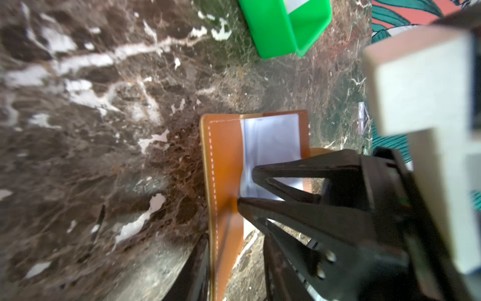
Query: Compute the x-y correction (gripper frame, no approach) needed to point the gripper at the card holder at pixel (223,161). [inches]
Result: Left: 0.3 inches, up: 1.2 inches.
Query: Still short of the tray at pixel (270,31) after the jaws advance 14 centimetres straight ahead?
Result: No.
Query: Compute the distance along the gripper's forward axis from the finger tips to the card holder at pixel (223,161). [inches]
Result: About 1.3 inches.
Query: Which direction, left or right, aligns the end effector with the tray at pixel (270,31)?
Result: Right!
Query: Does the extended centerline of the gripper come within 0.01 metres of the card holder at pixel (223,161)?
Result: No.
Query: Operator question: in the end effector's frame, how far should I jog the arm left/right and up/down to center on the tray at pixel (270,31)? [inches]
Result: Right: 1.2 inches, up: 4.1 inches.
